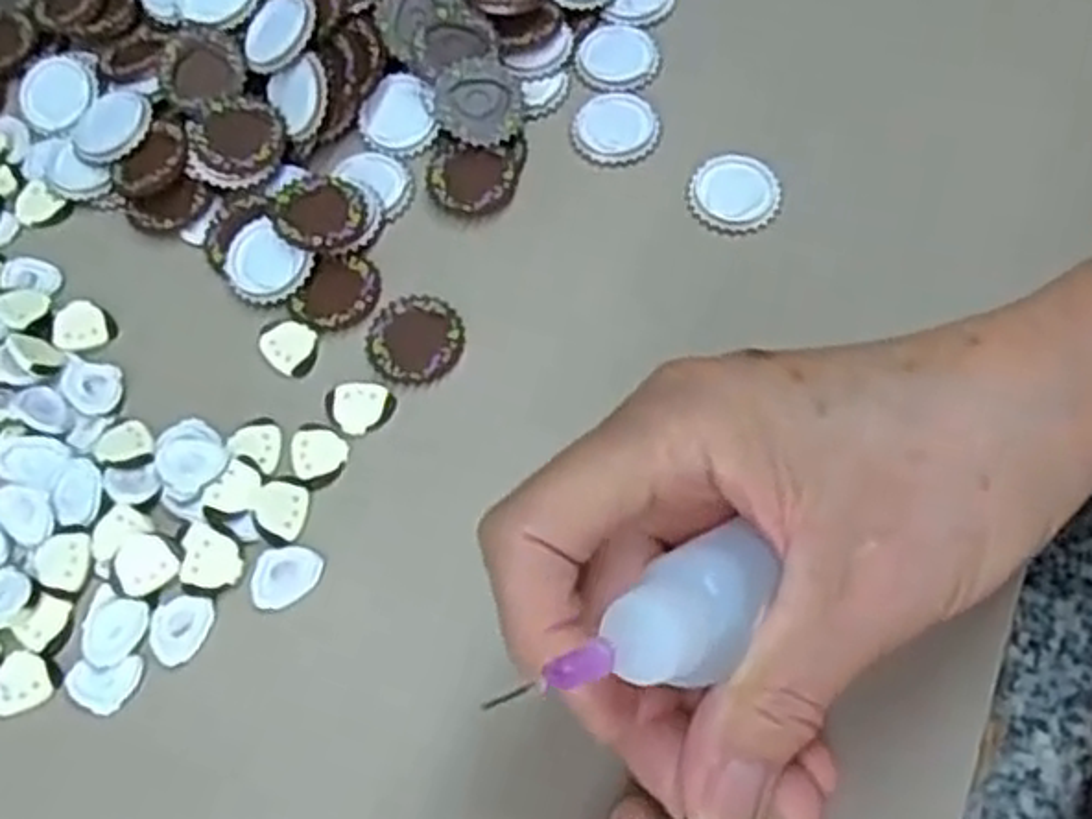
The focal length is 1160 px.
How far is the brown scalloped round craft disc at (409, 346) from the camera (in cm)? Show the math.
Edge pixels: (365, 340), (465, 340)
Physical size ≈ 3.0 cm
Size in the image = 465 - 365 = 100 px
Distance = focal length × physical size / size in the image = 1160 × 3.0 / 100 = 34.8 cm
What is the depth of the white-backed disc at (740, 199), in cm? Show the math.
Edge pixels: (686, 194), (782, 194)
Physical size ≈ 3.0 cm
Size in the image = 782 - 686 = 96 px
Distance = focal length × physical size / size in the image = 1160 × 3.0 / 96 = 36.2 cm
